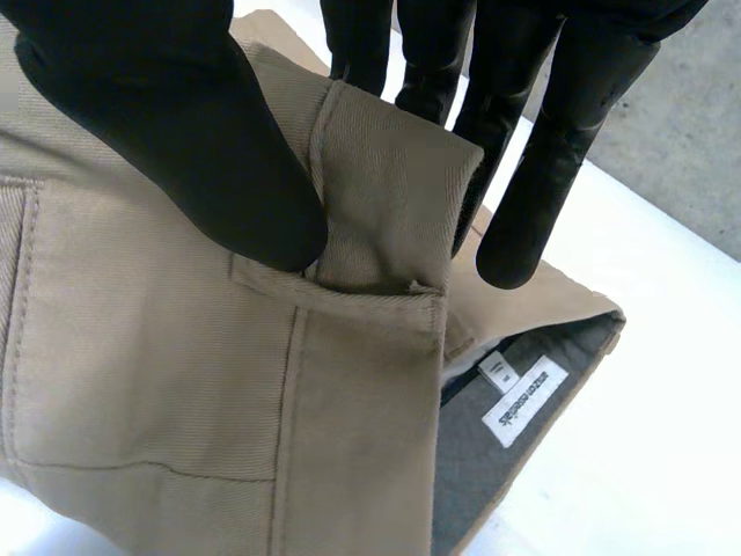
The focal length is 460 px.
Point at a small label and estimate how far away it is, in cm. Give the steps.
Position in the image: (513, 411)
Edge pixels: (513, 388), (536, 410)
Span in the image = √((536 − 513)² + (410 − 388)²) = 32 px
Physical span ≈ 1.6 cm
Distance from the camera = focal length × physical span ÷ span in the image = 460 × 1.6 ÷ 32 = 23.0 cm
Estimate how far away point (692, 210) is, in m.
0.56
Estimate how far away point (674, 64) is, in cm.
52.2
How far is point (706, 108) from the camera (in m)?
0.52
